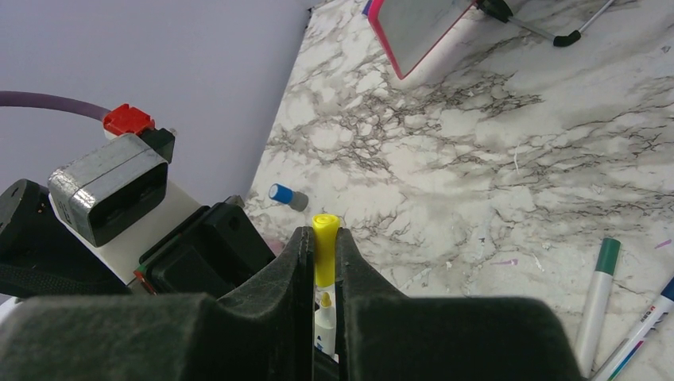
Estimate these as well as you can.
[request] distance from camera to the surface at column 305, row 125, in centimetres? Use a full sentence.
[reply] The z-distance from the camera to the surface at column 305, row 125 is 68.5 centimetres.
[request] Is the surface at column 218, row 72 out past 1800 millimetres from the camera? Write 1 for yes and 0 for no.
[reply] 0
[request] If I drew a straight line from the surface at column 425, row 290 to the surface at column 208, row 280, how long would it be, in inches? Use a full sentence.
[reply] In the real scene, the surface at column 425, row 290 and the surface at column 208, row 280 are separated by 11.2 inches, point to point.
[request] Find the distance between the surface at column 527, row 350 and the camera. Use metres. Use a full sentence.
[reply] Seen from the camera, the surface at column 527, row 350 lies at a depth of 0.031 metres.
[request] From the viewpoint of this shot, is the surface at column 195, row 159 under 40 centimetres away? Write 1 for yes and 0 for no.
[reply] 0
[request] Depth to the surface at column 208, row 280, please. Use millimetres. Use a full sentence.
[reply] From where the picture was taken, the surface at column 208, row 280 is about 177 millimetres away.
